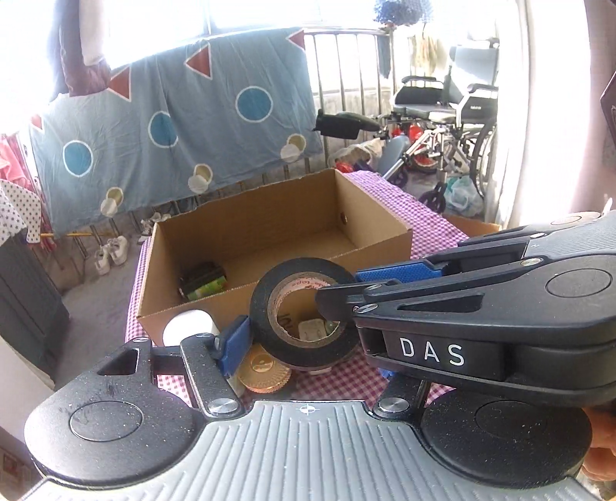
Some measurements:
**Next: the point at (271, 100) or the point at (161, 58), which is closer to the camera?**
point at (161, 58)

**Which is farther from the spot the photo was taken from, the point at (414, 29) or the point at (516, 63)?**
point at (414, 29)

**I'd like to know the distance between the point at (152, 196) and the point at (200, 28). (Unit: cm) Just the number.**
103.3

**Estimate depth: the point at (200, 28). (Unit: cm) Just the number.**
119.6

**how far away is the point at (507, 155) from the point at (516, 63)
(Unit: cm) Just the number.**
40.1

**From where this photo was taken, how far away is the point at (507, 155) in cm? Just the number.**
94.1

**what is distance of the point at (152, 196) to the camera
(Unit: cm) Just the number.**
143.3

